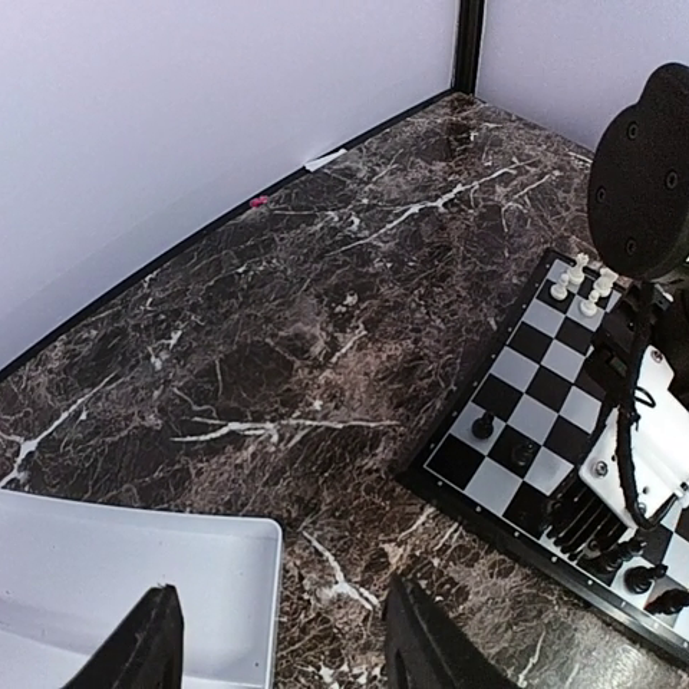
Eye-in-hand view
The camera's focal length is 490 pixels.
Measured left/right from the fingertips, the white two-compartment tray at (30, 577) sits 0.182 metres left.
Compared with the jaws, the board at (531, 381) is off to the right.
